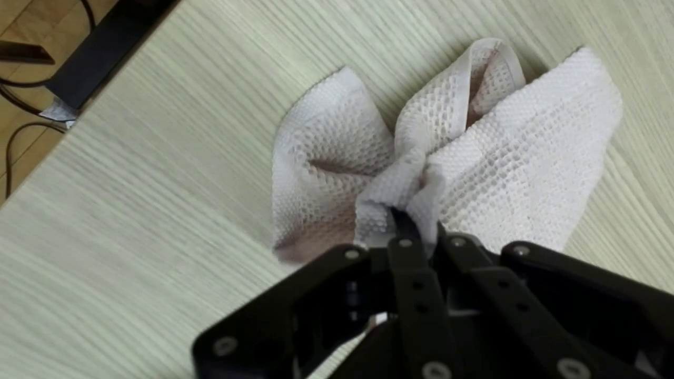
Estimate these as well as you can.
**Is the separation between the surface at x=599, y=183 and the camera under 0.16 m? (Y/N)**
N

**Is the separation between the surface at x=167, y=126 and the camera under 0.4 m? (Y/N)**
Y

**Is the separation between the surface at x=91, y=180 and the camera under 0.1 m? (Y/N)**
N

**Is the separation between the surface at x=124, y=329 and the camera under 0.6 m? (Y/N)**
Y

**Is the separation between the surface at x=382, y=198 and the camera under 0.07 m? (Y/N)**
N

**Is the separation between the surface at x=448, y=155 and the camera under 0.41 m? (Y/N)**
Y

